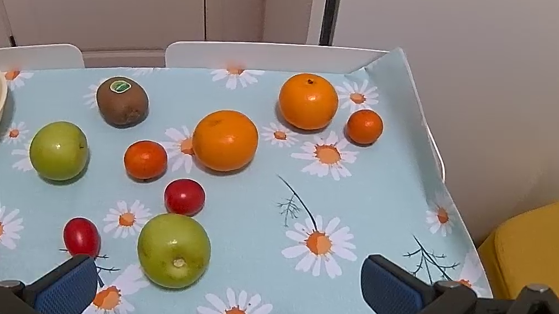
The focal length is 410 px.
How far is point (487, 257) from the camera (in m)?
0.726
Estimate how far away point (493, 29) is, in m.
0.496
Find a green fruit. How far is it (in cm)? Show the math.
Location: (172, 244)
Endpoints: (174, 213), (174, 288)
Span in pixels = 288 - 213 = 75 px
Actual span ≈ 5.4 cm
Distance from the camera = focal length · actual span / span in pixels = 410 · 5.4 / 75 = 29.5 cm
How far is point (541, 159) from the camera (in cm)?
70.6
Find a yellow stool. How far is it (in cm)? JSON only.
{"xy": [535, 246], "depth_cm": 67.7}
